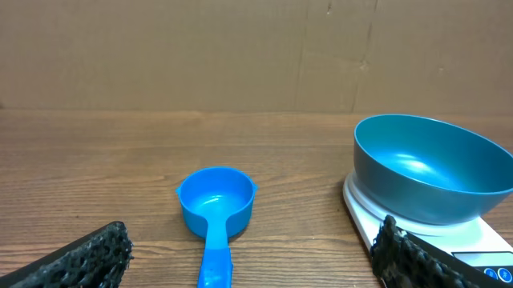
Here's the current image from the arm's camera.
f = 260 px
**Turning the camera which way, left or right, would fail to move the blue bowl at <434, 169> toward the centre of the frame?
Options: left | right**
left

**If you stood in front of the camera looking at it, would the white scale at <467, 240> be on your left?
Options: no | yes**
yes

**As seen from the camera, a string stretched from the small blue scoop at <216, 191> to the gripper would run in which direction, right or left?
Options: right | left**
right

